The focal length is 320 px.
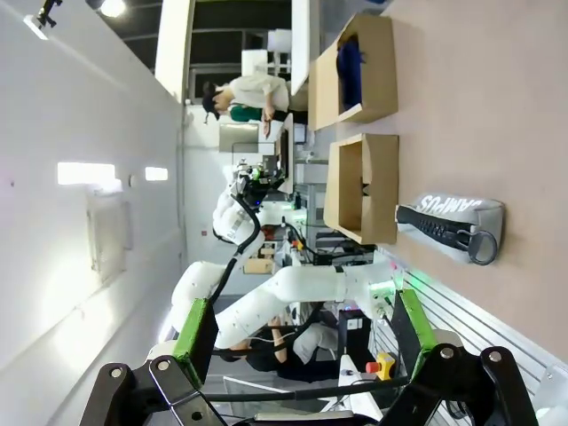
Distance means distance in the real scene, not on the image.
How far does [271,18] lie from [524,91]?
6.608m

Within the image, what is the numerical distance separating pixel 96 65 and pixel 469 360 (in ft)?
12.084

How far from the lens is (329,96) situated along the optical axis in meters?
0.879

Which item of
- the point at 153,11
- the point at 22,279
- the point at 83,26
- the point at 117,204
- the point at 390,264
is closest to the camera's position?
the point at 390,264

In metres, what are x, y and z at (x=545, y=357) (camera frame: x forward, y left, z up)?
(0.372, -0.431, -0.227)

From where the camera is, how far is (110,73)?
3.042 metres

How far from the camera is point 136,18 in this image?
4.448 meters

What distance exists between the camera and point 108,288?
3.011m

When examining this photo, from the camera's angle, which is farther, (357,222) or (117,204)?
(117,204)

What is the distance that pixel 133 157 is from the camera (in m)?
3.856

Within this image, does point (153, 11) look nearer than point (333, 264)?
No

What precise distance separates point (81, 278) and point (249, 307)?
7.703ft

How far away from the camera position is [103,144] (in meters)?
3.017

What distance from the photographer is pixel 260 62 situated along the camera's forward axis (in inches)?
196.04

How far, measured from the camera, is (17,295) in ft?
5.280

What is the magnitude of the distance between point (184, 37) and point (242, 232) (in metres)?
5.164

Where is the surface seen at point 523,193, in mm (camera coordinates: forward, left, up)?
(322, -294, 33)

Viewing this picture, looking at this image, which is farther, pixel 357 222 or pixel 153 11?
pixel 153 11

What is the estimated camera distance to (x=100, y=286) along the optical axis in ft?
9.349

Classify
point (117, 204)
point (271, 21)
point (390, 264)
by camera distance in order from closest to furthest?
point (390, 264) < point (117, 204) < point (271, 21)

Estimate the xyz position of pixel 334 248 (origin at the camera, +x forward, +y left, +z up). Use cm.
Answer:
(296.1, -45.9, -27.2)

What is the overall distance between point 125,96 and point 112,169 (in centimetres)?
101.4

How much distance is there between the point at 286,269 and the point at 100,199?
9.155ft
